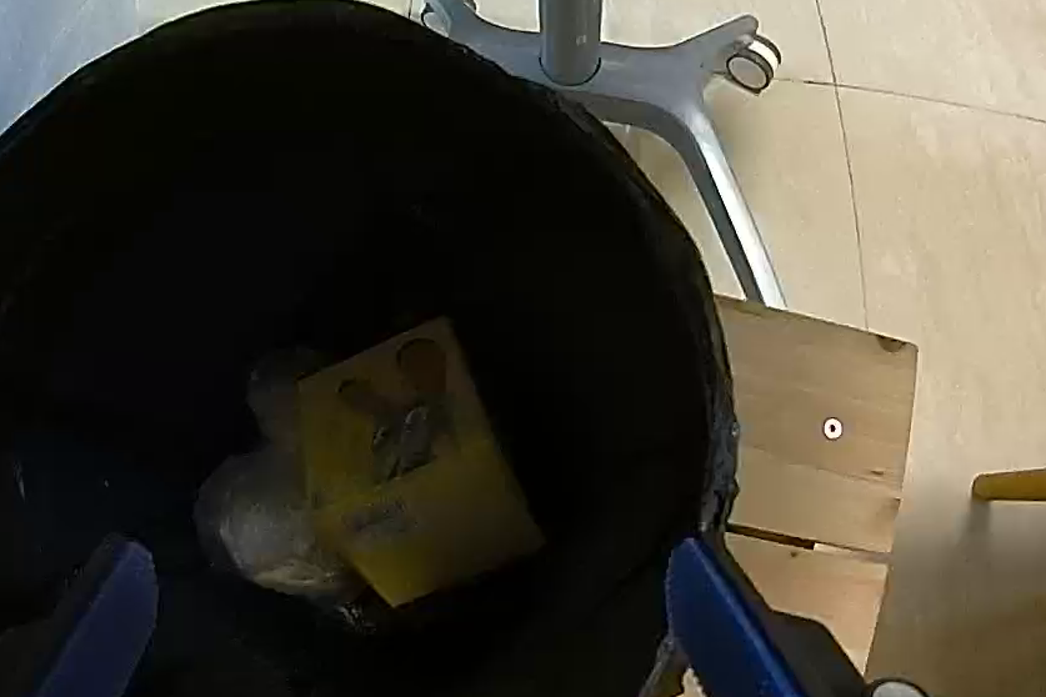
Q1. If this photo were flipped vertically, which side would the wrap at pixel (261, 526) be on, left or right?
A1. Left.

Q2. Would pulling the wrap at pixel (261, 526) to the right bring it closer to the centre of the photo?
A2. Yes.

